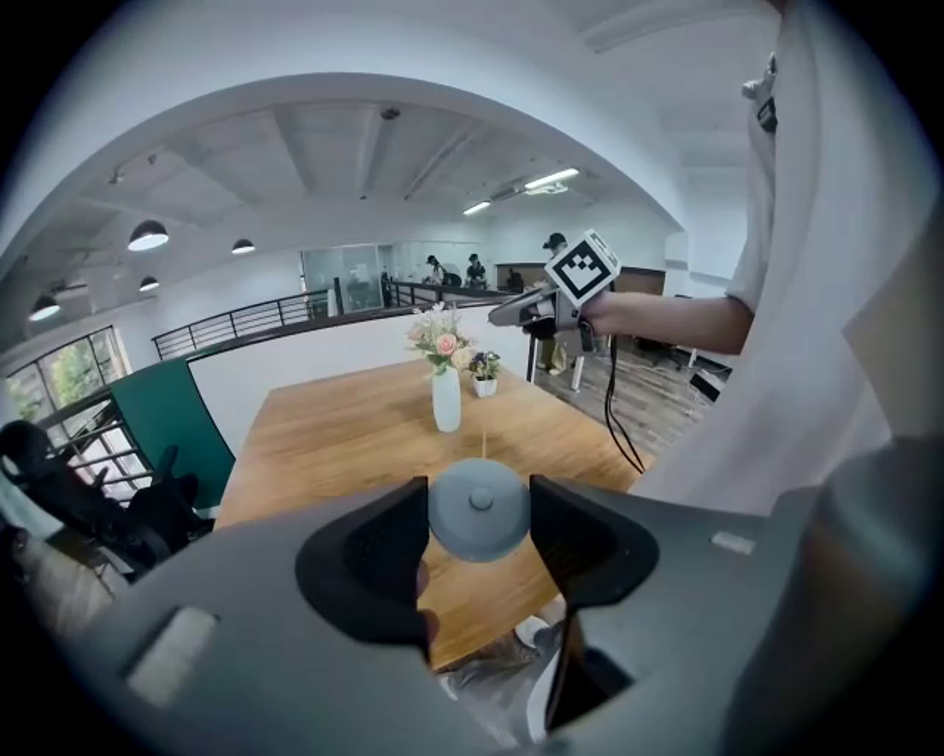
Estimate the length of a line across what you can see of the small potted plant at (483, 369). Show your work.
Real size ≈ 14.6 cm
Endpoints: (483, 352), (483, 396)
Apparent size = 396 - 352 = 44 px
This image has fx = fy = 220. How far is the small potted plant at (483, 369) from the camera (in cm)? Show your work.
Depth = focal length * real size / apparent size = 220 * 14.6 / 44 = 73.0 cm
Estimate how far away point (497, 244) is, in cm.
601.9
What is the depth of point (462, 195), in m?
4.976
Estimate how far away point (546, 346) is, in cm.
269.8
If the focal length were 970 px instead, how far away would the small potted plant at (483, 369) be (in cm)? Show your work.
Depth = focal length * real size / apparent size = 970 * 14.6 / 44 = 321.9 cm
